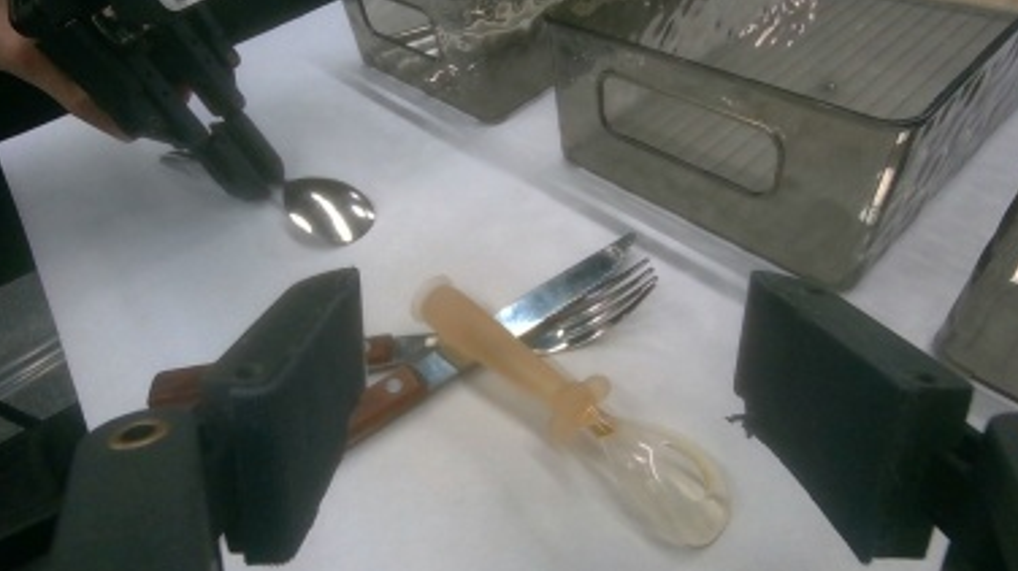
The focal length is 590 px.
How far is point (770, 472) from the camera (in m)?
0.180
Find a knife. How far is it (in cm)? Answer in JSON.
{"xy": [399, 391], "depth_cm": 21.0}
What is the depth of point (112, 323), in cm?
27.6
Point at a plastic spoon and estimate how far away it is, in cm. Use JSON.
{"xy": [664, 472], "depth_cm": 18.4}
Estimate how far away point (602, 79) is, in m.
0.247
